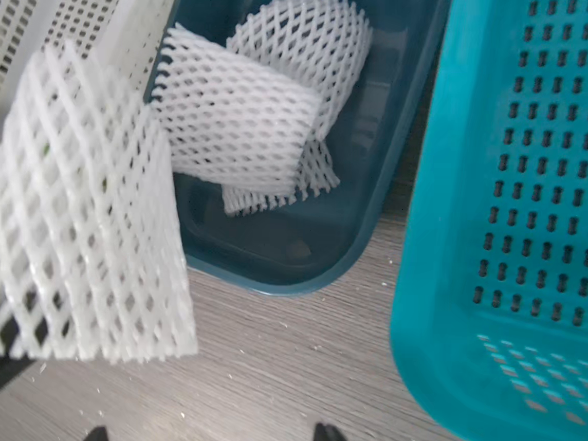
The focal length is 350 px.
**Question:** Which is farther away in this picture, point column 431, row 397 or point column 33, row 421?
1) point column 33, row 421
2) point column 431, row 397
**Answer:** 1)

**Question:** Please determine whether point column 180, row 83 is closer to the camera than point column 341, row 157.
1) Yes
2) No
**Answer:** 1)

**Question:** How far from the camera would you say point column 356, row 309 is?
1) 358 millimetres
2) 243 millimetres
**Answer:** 2)

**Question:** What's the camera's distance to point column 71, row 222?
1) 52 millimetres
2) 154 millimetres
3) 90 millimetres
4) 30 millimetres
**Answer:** 3)

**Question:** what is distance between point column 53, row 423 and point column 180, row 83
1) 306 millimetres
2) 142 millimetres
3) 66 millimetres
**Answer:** 1)

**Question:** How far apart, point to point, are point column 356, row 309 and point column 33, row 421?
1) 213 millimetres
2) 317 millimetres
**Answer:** 2)

